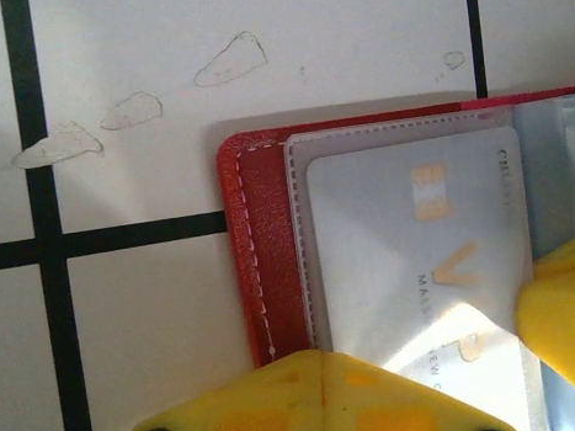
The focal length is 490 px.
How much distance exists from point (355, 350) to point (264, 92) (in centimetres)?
5.2

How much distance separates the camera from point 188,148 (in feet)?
0.287

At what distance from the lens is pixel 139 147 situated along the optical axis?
8.4 cm

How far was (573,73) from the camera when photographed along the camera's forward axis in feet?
0.441

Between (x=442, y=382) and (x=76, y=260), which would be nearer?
(x=76, y=260)

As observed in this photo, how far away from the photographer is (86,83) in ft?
0.263

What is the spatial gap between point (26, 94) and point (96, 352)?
1.68 inches

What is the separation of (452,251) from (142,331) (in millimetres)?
64

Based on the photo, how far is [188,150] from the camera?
8.8cm

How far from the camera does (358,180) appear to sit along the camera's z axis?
9.4 centimetres

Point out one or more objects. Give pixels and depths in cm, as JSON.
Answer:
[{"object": "pale card", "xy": [410, 237], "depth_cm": 9.8}]

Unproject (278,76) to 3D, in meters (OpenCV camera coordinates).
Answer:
(-0.002, -0.027, 0.095)

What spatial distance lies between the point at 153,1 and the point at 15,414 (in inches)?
2.78

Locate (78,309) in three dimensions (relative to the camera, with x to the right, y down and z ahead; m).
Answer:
(-0.034, 0.015, 0.080)

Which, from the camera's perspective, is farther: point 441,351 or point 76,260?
point 441,351

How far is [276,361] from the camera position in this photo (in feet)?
0.288

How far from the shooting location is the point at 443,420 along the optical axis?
0.218 ft

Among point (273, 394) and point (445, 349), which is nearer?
point (273, 394)
